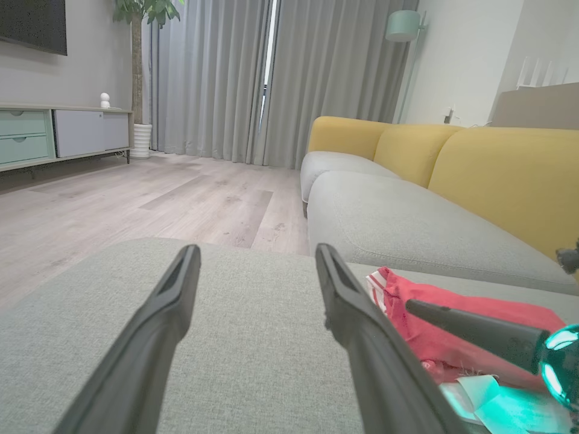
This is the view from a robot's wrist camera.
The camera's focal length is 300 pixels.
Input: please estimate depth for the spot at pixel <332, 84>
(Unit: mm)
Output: 3528mm
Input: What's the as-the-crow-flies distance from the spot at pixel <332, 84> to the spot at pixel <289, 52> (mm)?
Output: 606mm
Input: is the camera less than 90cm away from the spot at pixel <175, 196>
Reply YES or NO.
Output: NO
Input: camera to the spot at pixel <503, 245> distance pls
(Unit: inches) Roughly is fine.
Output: 30in
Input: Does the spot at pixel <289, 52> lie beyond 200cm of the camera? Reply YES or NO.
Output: YES
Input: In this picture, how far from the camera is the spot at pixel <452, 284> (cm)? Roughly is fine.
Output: 48cm
